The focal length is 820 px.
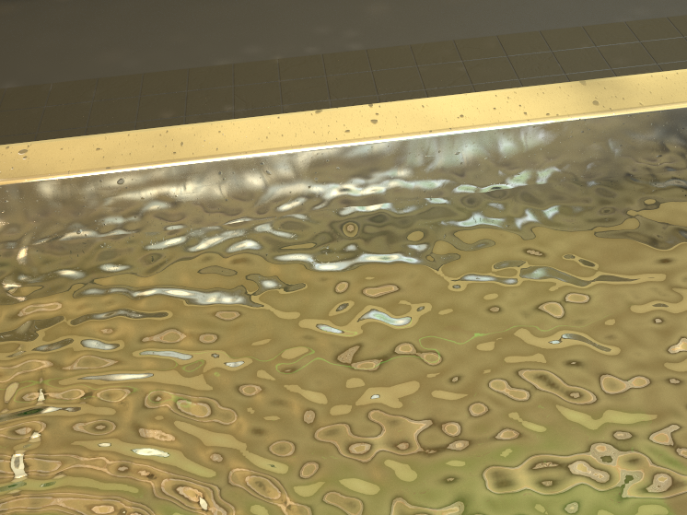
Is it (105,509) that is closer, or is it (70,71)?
(105,509)

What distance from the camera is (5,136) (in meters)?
2.61

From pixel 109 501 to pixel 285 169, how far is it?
506 millimetres

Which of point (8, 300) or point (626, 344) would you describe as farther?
point (8, 300)

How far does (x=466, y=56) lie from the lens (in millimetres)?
2788

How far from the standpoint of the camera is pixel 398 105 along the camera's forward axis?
1.20 meters

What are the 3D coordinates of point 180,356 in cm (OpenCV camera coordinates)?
(-20, 12, 102)

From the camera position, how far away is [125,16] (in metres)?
3.19

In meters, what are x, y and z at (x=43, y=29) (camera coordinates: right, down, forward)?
(-1.14, -0.86, 3.15)

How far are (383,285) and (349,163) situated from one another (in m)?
0.19

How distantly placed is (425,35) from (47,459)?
233cm

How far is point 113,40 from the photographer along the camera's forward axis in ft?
10.0

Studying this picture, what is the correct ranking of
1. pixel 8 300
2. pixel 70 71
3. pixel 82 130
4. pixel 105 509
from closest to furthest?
1. pixel 105 509
2. pixel 8 300
3. pixel 82 130
4. pixel 70 71

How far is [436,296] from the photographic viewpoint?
106 centimetres

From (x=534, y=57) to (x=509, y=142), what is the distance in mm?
1719

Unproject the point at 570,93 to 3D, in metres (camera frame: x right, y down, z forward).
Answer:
(0.33, -0.24, 1.19)

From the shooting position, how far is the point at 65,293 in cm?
111

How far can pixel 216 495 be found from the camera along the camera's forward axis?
87 cm

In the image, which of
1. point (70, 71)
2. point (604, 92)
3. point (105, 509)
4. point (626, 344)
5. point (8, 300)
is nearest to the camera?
point (105, 509)

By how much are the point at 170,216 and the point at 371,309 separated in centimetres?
34

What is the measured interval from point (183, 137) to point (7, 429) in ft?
1.51

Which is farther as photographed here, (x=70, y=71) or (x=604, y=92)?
(x=70, y=71)

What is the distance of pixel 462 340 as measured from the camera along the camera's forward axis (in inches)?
39.5
